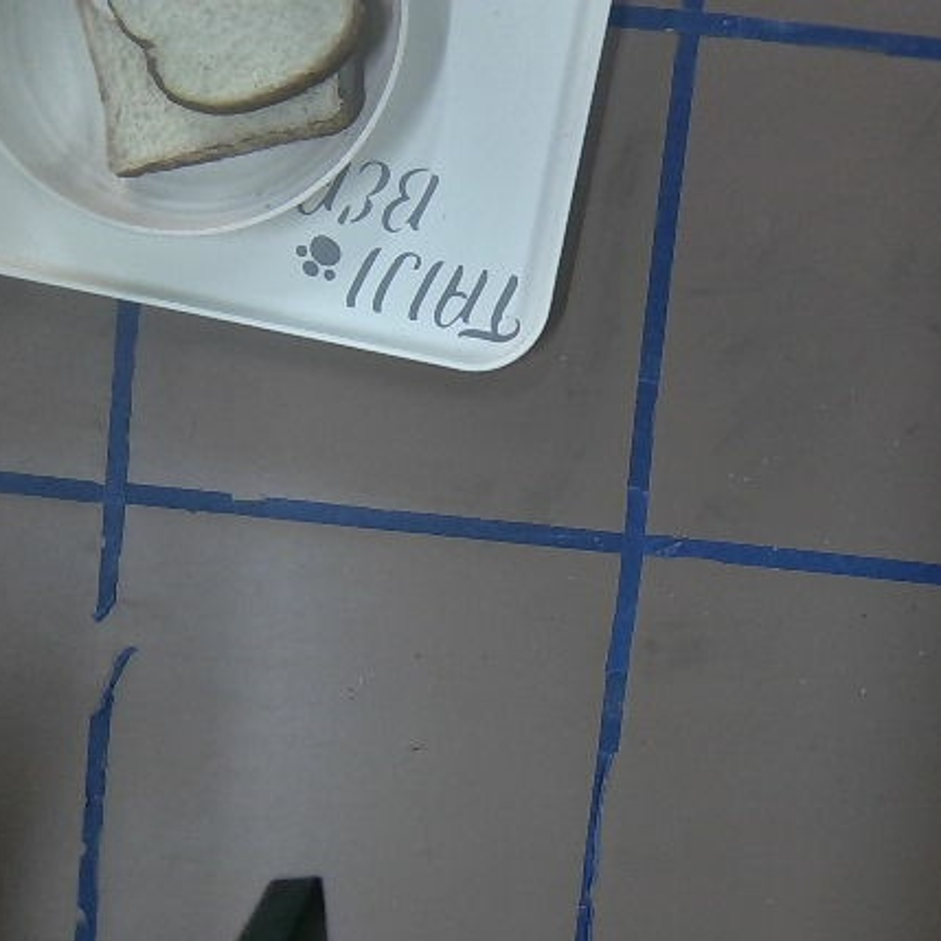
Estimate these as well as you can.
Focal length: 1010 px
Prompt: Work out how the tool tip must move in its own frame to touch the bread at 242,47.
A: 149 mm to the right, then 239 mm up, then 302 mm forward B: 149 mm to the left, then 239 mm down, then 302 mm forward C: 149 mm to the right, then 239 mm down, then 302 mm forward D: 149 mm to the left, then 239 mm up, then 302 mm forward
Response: D: 149 mm to the left, then 239 mm up, then 302 mm forward

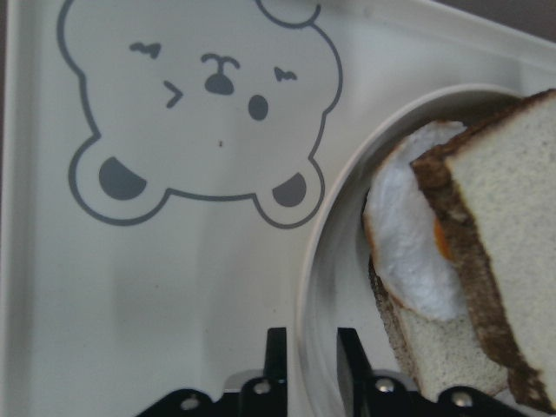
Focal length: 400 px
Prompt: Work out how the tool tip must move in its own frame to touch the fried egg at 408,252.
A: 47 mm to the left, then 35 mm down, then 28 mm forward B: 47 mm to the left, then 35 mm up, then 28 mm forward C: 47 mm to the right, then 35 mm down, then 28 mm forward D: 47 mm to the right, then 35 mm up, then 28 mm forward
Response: D: 47 mm to the right, then 35 mm up, then 28 mm forward

